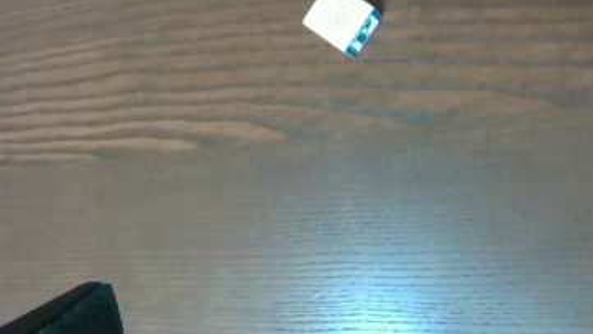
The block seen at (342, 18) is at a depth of 29.6cm.
